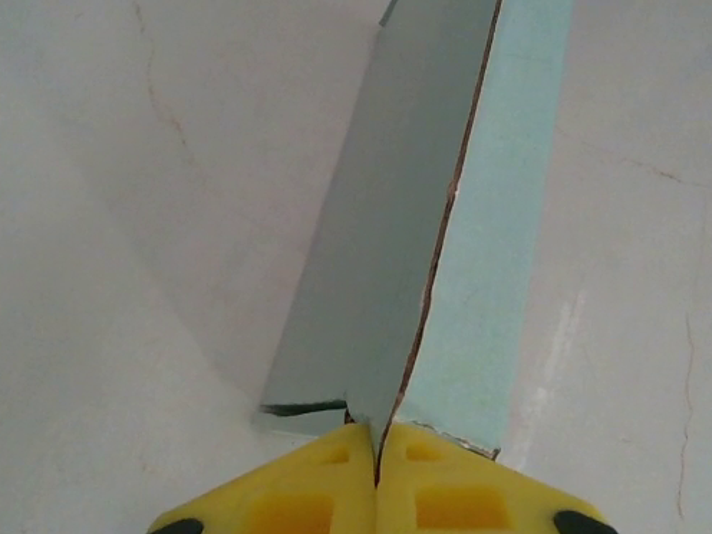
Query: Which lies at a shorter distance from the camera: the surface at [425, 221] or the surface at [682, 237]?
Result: The surface at [425, 221]
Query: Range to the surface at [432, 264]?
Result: ~10.5 centimetres
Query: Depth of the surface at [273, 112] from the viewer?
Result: ~26.4 centimetres
